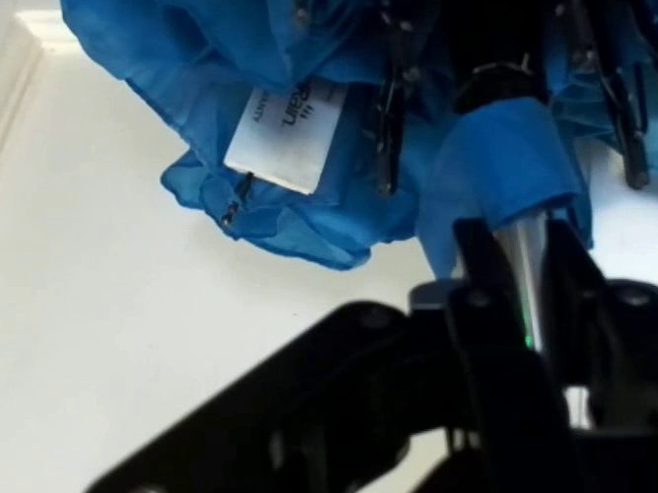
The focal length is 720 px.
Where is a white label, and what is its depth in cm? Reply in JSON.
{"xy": [280, 146], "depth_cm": 19.7}
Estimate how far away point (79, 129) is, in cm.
33.9
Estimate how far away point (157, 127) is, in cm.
33.1
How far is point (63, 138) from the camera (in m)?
0.34
